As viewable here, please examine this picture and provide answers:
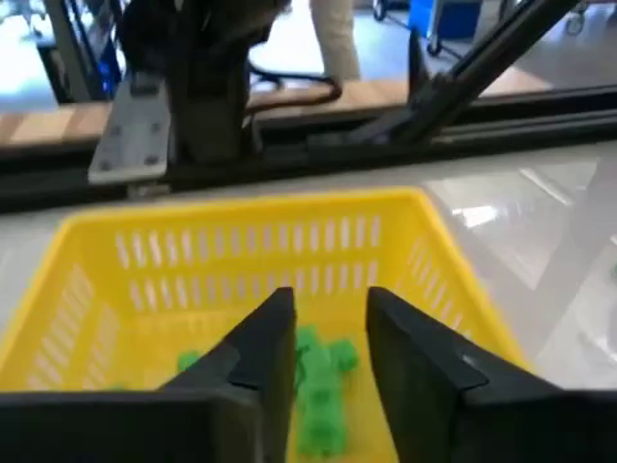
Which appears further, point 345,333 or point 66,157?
point 66,157

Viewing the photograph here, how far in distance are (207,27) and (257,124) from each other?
0.295ft

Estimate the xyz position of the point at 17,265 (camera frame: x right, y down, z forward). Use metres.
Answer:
(-0.159, 0.019, 0.220)

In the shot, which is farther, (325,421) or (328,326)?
(328,326)

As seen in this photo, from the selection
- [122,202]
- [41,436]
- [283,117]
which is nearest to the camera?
[41,436]

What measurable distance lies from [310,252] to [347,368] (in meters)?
0.053

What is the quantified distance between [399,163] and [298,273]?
5.81 inches

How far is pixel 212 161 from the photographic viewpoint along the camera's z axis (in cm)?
27.5

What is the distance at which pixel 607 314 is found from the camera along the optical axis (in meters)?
0.205

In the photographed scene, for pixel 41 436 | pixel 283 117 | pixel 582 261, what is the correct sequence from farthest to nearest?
1. pixel 283 117
2. pixel 582 261
3. pixel 41 436

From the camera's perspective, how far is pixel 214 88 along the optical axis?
0.248 metres

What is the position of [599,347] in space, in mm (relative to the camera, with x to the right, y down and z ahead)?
(130, 52, 190)

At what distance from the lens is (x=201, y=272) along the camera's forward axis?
189 mm

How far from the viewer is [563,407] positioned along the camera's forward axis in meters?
0.038

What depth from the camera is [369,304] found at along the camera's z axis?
0.099 meters

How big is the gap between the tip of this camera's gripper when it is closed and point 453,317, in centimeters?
6.5

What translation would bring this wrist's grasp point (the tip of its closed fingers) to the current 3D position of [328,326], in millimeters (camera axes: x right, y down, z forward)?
(4, 24, 87)

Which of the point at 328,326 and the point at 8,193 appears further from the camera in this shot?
the point at 8,193

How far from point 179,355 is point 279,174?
0.147 meters

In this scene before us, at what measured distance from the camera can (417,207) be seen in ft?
0.599

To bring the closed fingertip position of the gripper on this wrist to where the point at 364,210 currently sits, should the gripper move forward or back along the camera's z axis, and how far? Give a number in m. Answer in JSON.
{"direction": "forward", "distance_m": 0.076}

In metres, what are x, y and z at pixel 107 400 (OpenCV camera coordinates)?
(-0.017, 0.014, 0.034)

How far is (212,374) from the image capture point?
0.062 meters

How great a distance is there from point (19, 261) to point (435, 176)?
0.268 meters

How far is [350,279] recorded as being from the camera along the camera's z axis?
8.04 inches

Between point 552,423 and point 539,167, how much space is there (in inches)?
12.63

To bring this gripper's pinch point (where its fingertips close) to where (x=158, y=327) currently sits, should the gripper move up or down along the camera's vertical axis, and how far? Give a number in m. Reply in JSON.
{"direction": "down", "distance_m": 0.025}
